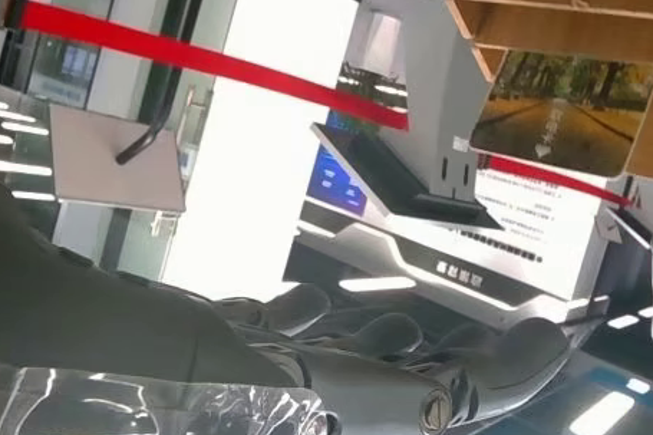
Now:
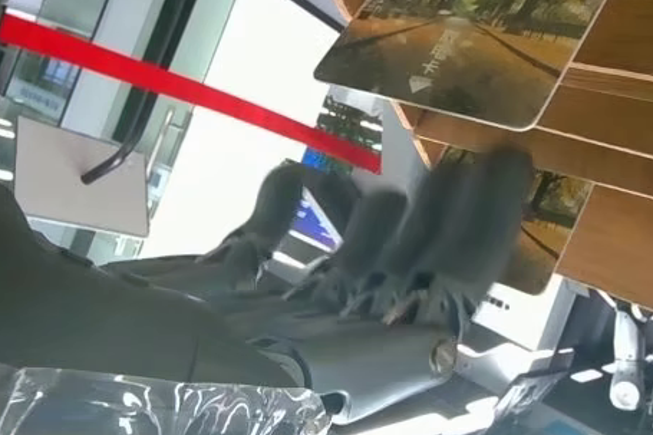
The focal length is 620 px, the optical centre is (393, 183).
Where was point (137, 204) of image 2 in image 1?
[170, 180]
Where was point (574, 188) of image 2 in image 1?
[642, 75]
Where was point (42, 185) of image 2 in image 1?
[78, 169]
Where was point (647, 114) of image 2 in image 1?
out of view
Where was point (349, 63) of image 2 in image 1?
out of view
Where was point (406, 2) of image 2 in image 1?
out of view
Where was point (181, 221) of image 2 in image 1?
[212, 199]
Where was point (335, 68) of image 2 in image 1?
out of view
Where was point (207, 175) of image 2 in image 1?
[233, 152]
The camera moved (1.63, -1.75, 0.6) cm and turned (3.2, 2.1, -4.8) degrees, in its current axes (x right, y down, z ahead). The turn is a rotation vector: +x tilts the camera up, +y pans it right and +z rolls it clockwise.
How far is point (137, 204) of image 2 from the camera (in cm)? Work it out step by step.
Match in image 1: (170, 180)
Lens distortion: small
Without the rotation = (170, 180) rotated by (-3.2, -2.1, 4.8) degrees = (143, 195)
Shift in y = 195 - 204 = -9 px, too small to triangulate
Depth by eye ≈ 132.8 cm
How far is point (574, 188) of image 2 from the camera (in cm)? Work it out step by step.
Match in image 1: (642, 75)
Lens distortion: small
Without the rotation = (642, 75) rotated by (-3.2, -2.1, 4.8) degrees = (621, 131)
Shift in y = 131 - 188 = -57 px
Pixels from centre = 131 - 183 = -52 px
Depth = (focal length * move down - pixels from centre * move ahead) / shift = (620 * (-1.75) - (-52) * 0.6) / (-57) = (-1085 - (-31.2)) / (-57) = -1053.8 / (-57) = 18.5 cm
